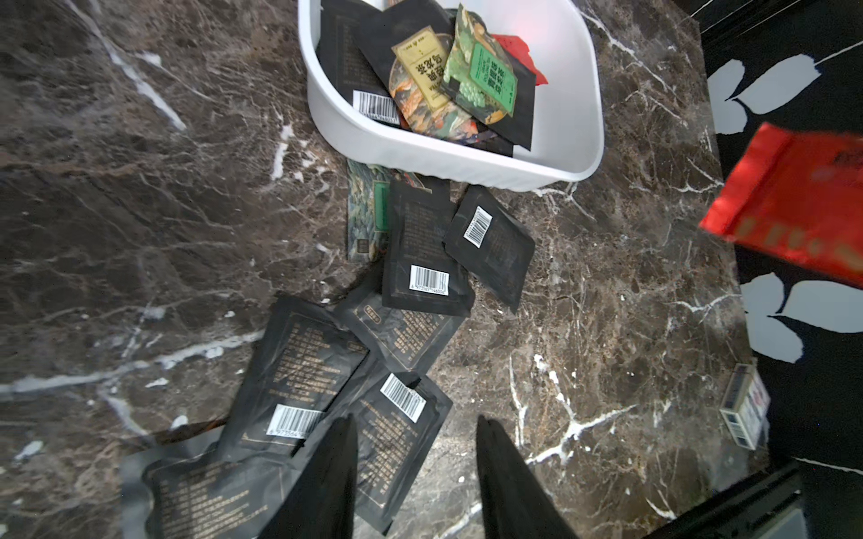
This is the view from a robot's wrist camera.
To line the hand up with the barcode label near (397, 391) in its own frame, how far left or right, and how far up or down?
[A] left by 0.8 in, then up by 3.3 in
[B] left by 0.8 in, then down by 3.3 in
B
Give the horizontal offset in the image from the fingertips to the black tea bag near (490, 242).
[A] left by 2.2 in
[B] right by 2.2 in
B
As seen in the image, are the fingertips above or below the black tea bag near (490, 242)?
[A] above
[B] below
B
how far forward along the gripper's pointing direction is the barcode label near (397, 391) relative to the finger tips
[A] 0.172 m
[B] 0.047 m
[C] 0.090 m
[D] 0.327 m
C
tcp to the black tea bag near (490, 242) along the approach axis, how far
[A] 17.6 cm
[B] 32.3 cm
A
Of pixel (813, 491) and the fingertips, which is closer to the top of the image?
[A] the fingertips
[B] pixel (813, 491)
A
